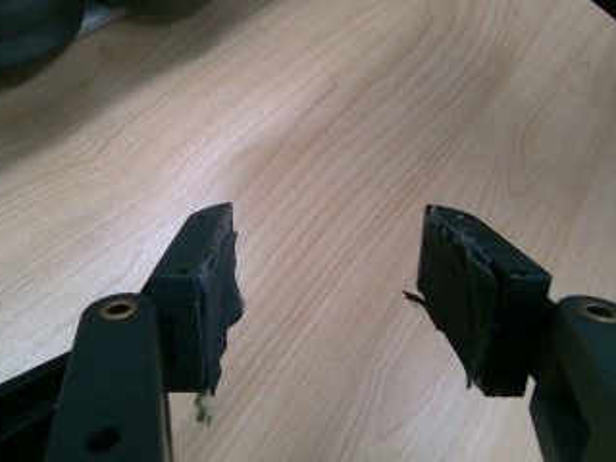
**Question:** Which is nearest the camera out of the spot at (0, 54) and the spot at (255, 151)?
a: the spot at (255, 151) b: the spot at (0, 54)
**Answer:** b

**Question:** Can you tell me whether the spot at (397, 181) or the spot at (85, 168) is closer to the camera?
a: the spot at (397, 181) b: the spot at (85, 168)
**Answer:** b

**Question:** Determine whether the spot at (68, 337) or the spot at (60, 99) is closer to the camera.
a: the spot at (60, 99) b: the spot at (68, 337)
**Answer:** b

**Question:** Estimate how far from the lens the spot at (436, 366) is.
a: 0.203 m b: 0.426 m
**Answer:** a

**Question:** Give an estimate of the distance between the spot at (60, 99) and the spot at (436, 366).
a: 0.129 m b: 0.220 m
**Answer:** b

